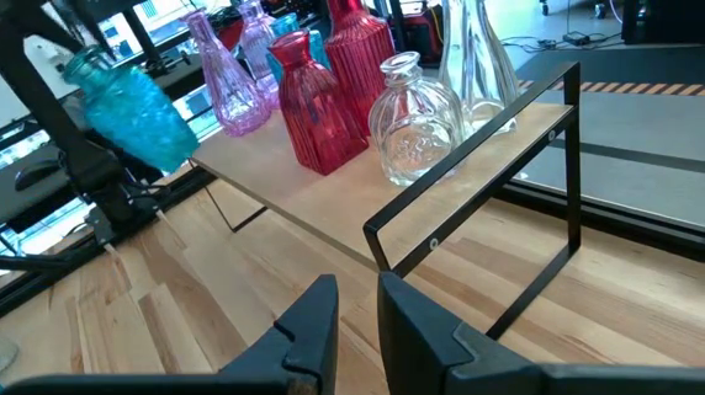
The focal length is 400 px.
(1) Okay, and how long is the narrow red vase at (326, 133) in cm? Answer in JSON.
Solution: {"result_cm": 11.3}
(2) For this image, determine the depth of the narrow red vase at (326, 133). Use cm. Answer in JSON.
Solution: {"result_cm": 33.7}
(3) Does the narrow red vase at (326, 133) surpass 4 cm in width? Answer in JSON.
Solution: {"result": true}
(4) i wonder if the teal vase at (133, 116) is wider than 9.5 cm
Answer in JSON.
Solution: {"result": false}
